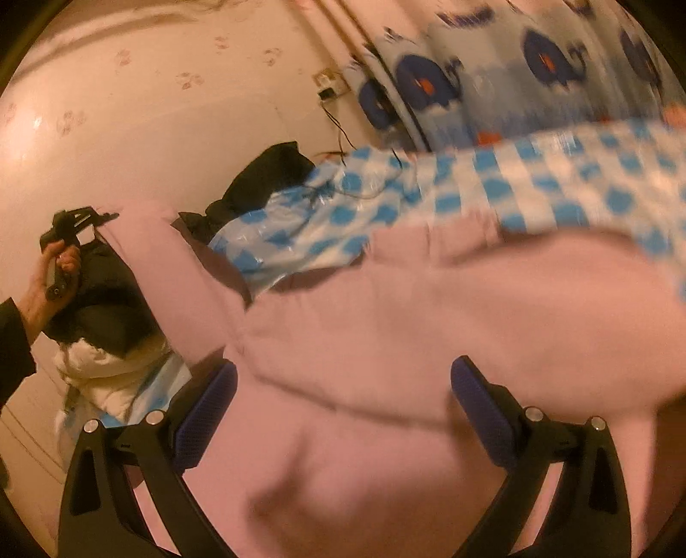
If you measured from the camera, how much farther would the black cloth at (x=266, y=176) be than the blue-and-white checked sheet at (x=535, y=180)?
0.232 m

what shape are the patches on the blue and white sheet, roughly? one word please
square

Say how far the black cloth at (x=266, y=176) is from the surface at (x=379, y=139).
0.525 m

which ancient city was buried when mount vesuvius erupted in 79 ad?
pompeii

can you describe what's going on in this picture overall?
a large pink cloth is spread over a bed or similar surface, and a hand on the left holds a gripper tool that seems to be lifting one end of it. behind it there's a blue and white checked sheet, some dark bundled fabric and a curtain with cartoon whales. the black jaws of another gripper show at the bottom.

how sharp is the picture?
soft and a bit blurry

